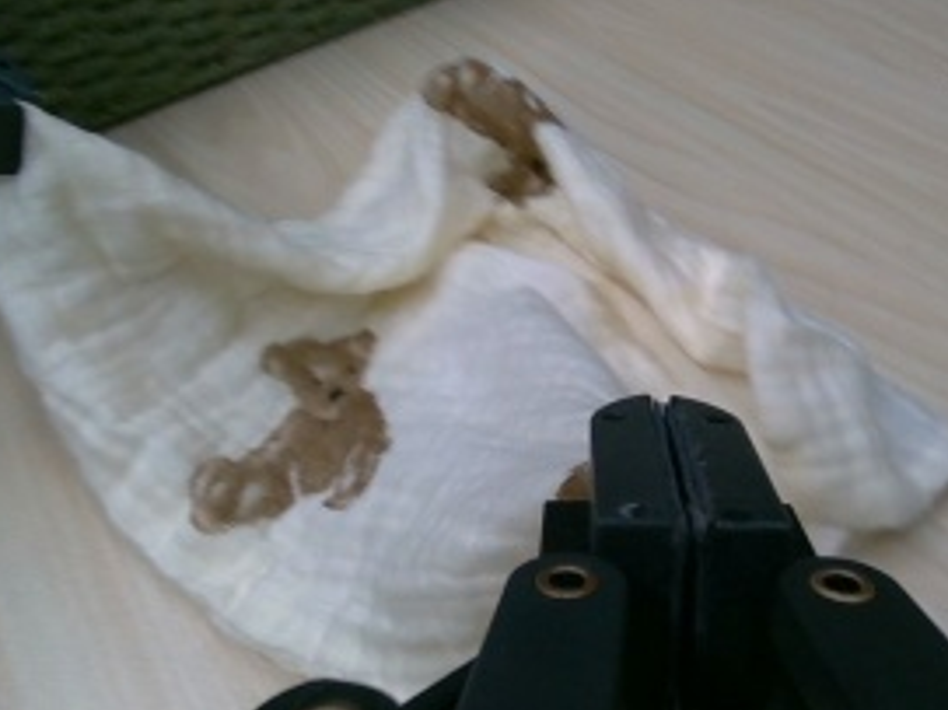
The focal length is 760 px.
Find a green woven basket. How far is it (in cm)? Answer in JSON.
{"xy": [117, 43], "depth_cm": 32.5}
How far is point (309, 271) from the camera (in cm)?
22.8
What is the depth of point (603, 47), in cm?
35.6
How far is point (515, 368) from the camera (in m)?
0.208
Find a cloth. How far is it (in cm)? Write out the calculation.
Position in the image: (540, 306)
Opposite edges: (214, 613), (597, 153)
Apparent size = √((597 − 214)² + (613 − 153)²) = 599 px
True size ≈ 17.0 cm
Depth = focal length × true size / apparent size = 760 × 17.0 / 599 = 21.6 cm
